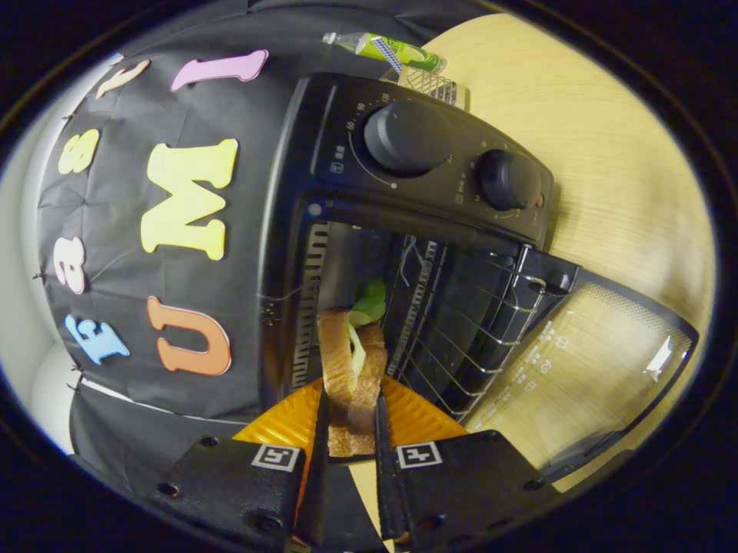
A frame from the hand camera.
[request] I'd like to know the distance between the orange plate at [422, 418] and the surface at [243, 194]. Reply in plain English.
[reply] A string stretched from the orange plate at [422, 418] to the surface at [243, 194] would measure 645 millimeters.
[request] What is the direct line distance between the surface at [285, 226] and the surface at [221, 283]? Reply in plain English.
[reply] The Euclidean distance from the surface at [285, 226] to the surface at [221, 283] measures 633 millimeters.
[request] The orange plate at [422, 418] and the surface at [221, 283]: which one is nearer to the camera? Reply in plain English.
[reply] Looking at the orange plate at [422, 418] and the surface at [221, 283], what sits nearer the lens is the orange plate at [422, 418].
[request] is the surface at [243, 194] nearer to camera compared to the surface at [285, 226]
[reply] Nope.
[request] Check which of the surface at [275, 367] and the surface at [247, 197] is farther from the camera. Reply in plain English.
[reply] Between the surface at [275, 367] and the surface at [247, 197], the greater distance from the camera belongs to the surface at [247, 197].
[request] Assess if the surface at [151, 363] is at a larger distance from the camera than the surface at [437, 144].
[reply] Yep.
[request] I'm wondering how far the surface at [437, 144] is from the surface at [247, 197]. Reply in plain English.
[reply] The surface at [247, 197] and the surface at [437, 144] sit about 592 millimeters from each other.
